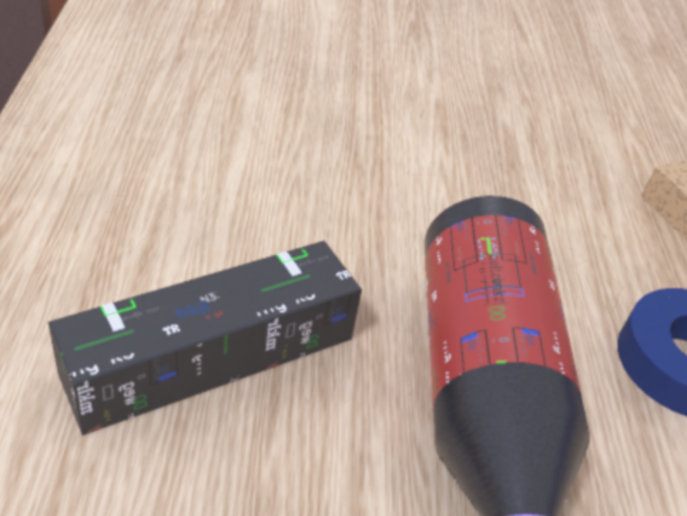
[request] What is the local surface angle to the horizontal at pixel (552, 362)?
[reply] Approximately 21°
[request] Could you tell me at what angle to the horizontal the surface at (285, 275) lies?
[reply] Approximately 0°
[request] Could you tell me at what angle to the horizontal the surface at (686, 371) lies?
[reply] Approximately 0°
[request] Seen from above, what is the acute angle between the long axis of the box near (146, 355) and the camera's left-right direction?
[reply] Approximately 30°
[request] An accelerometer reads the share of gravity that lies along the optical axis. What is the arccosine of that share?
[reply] Approximately 47°
